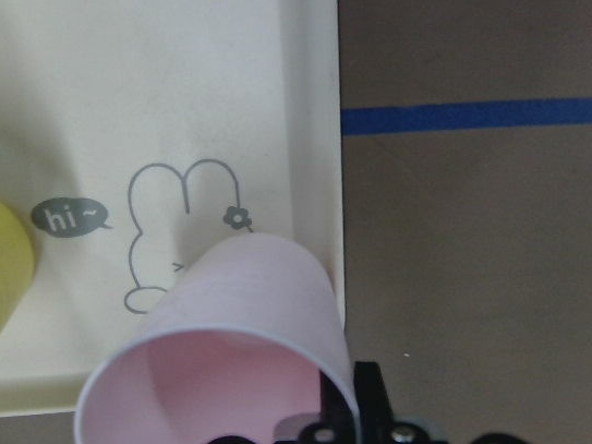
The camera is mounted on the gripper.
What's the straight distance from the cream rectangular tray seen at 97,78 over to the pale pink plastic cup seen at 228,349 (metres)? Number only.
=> 0.11
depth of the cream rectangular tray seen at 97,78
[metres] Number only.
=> 0.18
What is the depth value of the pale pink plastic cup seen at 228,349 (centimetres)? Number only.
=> 20
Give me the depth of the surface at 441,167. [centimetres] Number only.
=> 20
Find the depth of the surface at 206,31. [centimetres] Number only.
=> 17
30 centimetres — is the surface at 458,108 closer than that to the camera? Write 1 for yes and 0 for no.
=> 1
